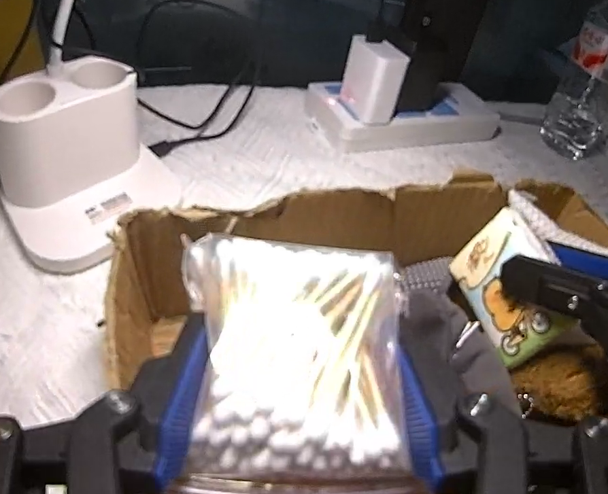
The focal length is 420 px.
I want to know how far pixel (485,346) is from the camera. 173 millimeters
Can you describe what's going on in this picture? A gripper with blue-lined fingers is holding a clear plastic bag of cotton swabs above an open cardboard box. The box holds some grey fabric, a fuzzy brown item and a small pack with a cartoon picture on it. Behind it on a white surface are a white device with two round openings, a power strip with plugs in it, some black cables and a clear plastic bottle.
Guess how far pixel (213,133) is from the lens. 300 millimeters
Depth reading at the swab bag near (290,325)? 112 millimeters
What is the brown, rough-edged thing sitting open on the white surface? It is an open cardboard box with torn-looking edges.
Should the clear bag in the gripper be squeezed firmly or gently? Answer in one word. Gently
